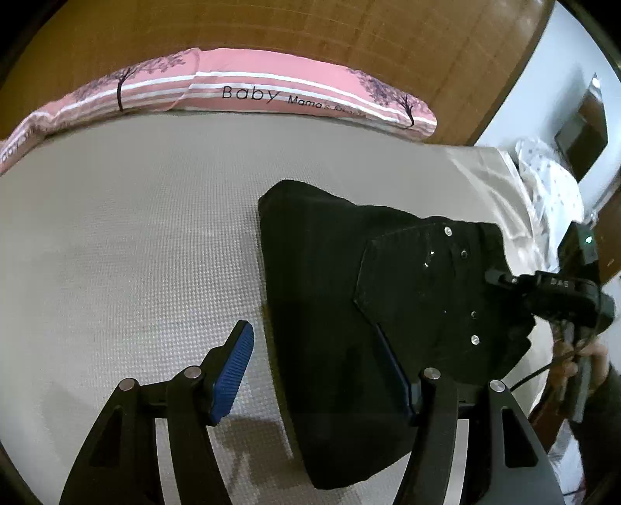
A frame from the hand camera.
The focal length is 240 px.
Operator: Is it the case that the point at x=469, y=274 lies farther from the camera than the point at x=249, y=385?
[a] No [b] Yes
Robot: [b]
Operator: What is the depth value of the point at x=120, y=371?
[a] 5 cm [b] 12 cm
Robot: [b]
Operator: From the point at x=200, y=183, how far is the point at x=120, y=371?
[a] 31 cm [b] 20 cm
Robot: [b]
Operator: 30 cm — is the point at x=413, y=321 closer than that to the camera?
[a] No [b] Yes
Robot: [b]
